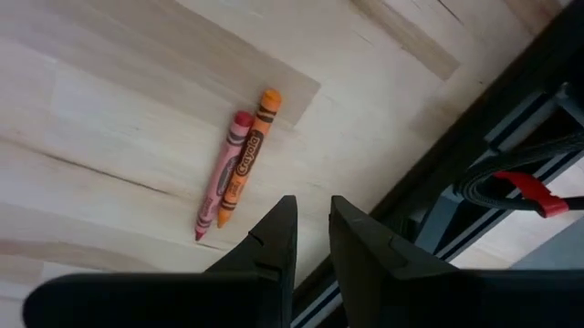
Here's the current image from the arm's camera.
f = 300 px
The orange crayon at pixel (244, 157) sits 5.8 cm from the gripper's fingertips.
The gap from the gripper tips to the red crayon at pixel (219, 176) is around 6.9 cm.
